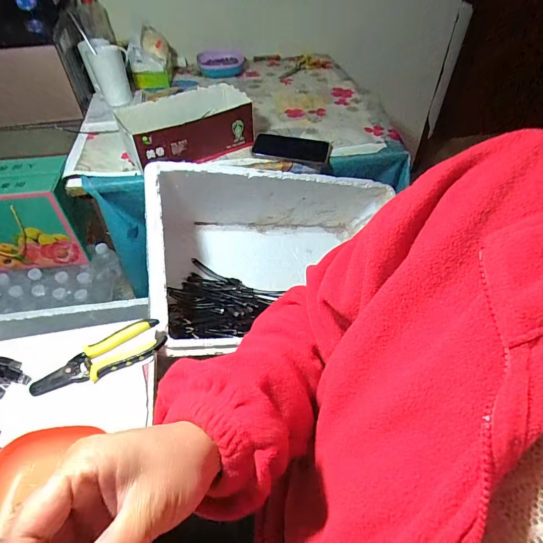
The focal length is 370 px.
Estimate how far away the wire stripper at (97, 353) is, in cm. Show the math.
Edge pixels: (31, 395), (161, 331)
Real size ~ 19.3 cm
Apparent size = sqrt((161 - 31)**2 + (395 - 331)**2) = 145 px
Distance = focal length * real size / apparent size = 370 * 19.3 / 145 = 49.2 cm
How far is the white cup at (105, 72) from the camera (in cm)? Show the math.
Edge pixels: (103, 45), (113, 107)
Real size ~ 15.5 cm
Apparent size = sqrt((113 - 103)**2 + (107 - 45)**2) = 63 px
Distance = focal length * real size / apparent size = 370 * 15.5 / 63 = 91.0 cm
